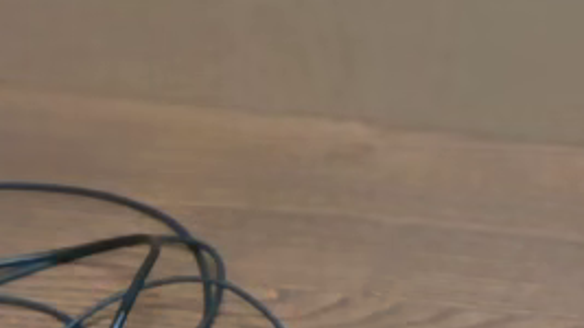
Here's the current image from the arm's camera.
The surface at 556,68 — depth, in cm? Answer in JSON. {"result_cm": 57.0}
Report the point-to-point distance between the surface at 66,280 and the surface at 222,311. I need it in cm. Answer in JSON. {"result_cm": 9.0}
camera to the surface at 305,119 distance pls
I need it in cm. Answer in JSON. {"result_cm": 62.7}
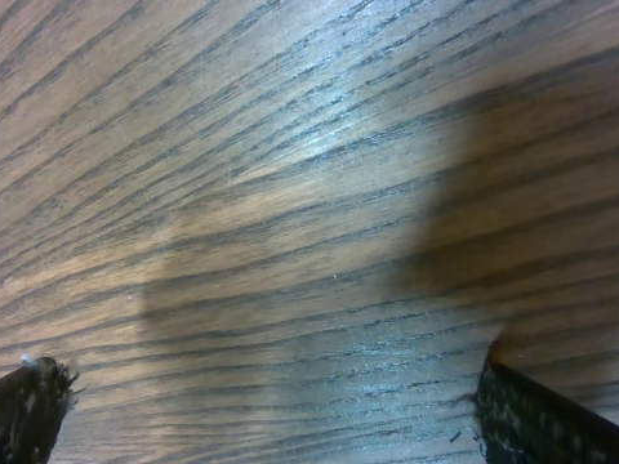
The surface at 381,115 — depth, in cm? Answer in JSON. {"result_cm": 8.8}
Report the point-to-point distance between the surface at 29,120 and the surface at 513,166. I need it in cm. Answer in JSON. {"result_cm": 12.3}
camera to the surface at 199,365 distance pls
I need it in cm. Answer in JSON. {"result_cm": 12.1}
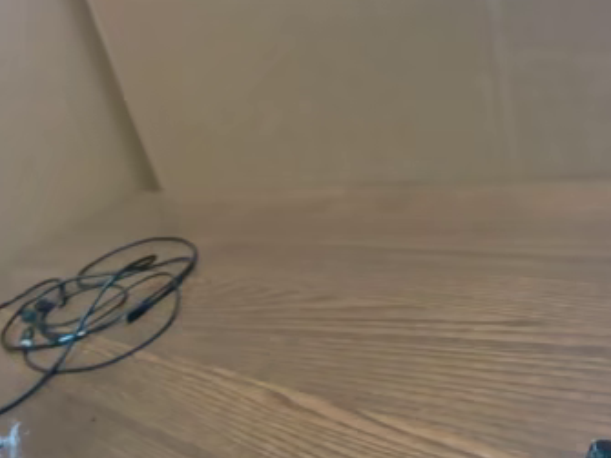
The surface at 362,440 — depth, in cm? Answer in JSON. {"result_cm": 36.5}
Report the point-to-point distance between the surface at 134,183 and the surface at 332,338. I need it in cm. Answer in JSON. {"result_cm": 77.1}
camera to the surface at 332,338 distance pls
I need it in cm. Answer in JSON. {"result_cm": 48.0}
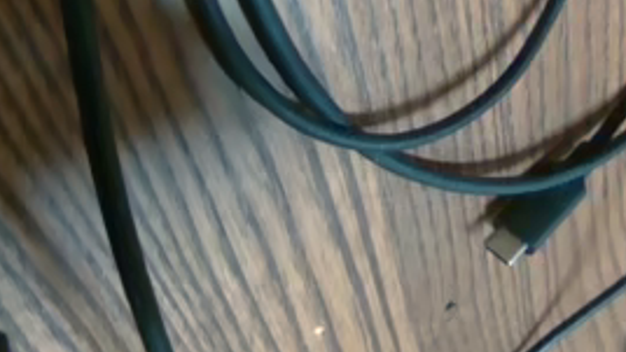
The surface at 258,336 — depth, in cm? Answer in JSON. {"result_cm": 15.2}
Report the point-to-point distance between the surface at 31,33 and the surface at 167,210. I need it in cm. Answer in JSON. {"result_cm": 3.8}
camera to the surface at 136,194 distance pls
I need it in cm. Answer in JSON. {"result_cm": 12.0}
